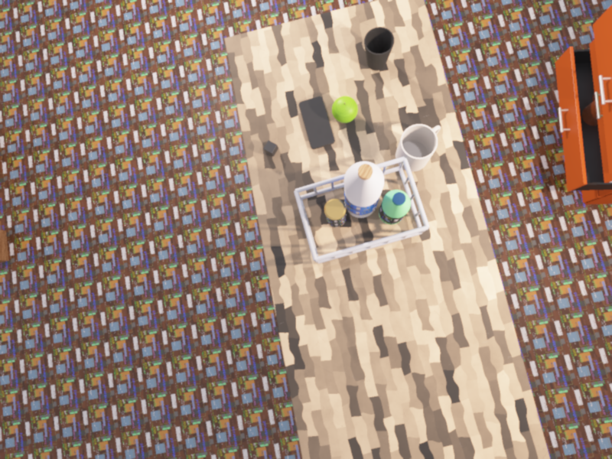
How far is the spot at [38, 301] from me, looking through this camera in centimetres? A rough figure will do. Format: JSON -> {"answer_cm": 213}
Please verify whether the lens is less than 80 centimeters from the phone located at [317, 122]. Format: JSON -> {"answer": false}
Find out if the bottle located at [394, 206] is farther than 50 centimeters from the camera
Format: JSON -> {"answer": true}
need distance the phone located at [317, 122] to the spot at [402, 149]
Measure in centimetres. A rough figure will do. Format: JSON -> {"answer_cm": 27}
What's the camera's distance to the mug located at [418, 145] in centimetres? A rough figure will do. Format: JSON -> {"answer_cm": 114}
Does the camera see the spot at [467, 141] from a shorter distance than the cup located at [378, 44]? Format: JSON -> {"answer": false}
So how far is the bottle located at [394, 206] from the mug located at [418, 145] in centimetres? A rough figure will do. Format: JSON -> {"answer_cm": 27}
